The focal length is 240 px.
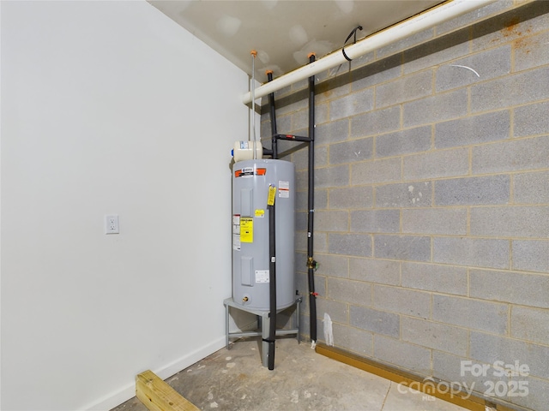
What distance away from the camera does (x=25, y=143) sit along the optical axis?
116 cm

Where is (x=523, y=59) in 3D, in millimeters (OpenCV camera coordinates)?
(1364, -801, 1336)

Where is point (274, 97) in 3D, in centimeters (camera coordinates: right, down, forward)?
(0, -104, 234)

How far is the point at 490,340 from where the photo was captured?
141 cm

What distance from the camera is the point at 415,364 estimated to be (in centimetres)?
163

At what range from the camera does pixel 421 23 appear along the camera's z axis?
139cm

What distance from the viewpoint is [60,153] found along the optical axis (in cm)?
126

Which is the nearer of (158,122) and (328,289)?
(158,122)

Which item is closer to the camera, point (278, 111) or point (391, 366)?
point (391, 366)

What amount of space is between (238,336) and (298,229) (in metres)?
1.04

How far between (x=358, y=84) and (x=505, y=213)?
4.23 feet

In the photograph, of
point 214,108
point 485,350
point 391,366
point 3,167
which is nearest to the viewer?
point 3,167

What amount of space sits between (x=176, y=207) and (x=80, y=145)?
66 centimetres

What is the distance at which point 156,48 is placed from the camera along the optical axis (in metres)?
1.67

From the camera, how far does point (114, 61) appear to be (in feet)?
4.82

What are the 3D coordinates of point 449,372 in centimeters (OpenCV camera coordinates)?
(109, 105, 152)

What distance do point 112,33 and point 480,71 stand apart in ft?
7.23

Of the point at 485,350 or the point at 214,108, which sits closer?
the point at 485,350

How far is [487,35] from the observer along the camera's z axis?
1.43m

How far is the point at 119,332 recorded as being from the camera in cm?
147

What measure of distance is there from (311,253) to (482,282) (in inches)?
43.5

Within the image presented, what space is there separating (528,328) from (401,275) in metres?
0.65

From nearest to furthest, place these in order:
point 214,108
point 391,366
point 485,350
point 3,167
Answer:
1. point 3,167
2. point 485,350
3. point 391,366
4. point 214,108
